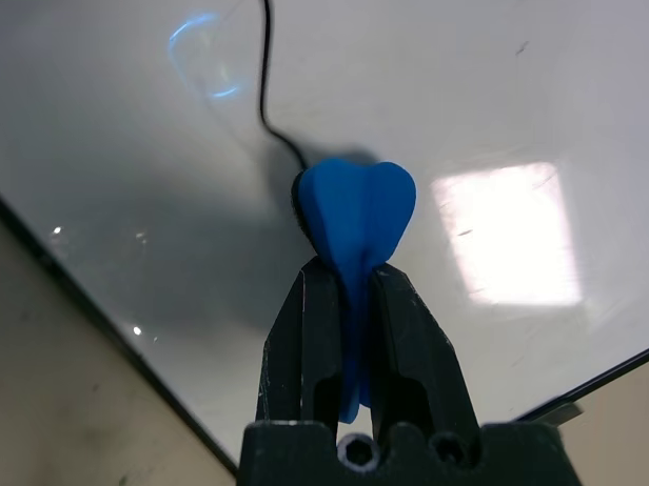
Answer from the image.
The blue eraser at (x=355, y=217) sits 10.9 centimeters from the camera.
Between the point at (x=538, y=433) and the blue eraser at (x=355, y=217), the distance is 6.3 centimeters.
The camera depth at the point at (x=538, y=433) is 6.4 centimeters.
Seen from the camera, the point at (x=263, y=38) lies at a depth of 11.7 centimeters.
